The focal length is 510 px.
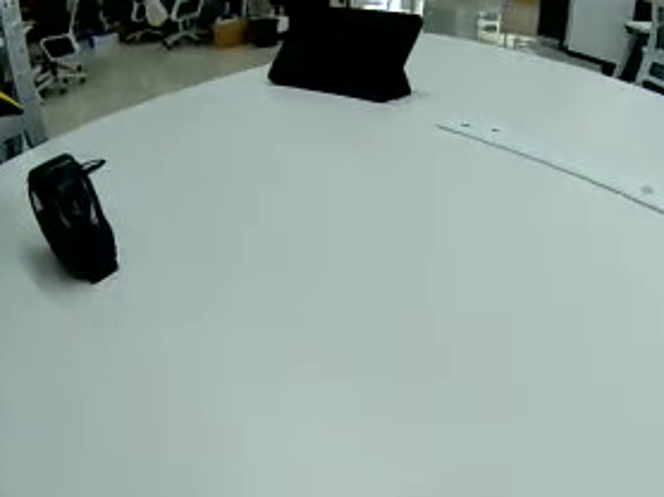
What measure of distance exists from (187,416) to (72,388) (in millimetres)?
84

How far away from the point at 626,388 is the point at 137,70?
186.50 inches

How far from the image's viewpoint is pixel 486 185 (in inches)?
18.94

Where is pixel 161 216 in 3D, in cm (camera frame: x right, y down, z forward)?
(-15.5, -3.2, 44.6)

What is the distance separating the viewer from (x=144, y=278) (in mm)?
368

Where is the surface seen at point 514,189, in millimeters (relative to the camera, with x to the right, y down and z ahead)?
(179, -61, 476)

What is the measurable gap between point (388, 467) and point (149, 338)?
175 millimetres

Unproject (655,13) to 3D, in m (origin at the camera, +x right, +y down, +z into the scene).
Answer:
(1.976, -1.559, 2.453)

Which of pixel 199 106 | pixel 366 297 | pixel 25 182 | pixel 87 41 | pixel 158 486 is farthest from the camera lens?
pixel 87 41

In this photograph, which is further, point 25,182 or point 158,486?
point 25,182

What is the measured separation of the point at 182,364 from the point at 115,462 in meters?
0.077

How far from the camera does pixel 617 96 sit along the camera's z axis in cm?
82.3

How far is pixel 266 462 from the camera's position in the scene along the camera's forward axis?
0.234 meters

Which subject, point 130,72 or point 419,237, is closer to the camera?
point 419,237

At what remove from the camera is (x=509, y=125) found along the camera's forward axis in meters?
0.636

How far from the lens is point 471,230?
0.411m

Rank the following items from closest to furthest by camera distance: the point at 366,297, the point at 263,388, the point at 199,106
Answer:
the point at 263,388, the point at 366,297, the point at 199,106

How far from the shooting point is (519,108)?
2.298 ft

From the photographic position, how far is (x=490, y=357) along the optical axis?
11.42 inches

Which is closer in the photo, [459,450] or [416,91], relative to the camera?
[459,450]

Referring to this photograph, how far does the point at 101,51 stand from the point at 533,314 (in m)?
5.719

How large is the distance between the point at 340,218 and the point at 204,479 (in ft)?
0.839

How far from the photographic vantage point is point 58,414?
25.8 centimetres
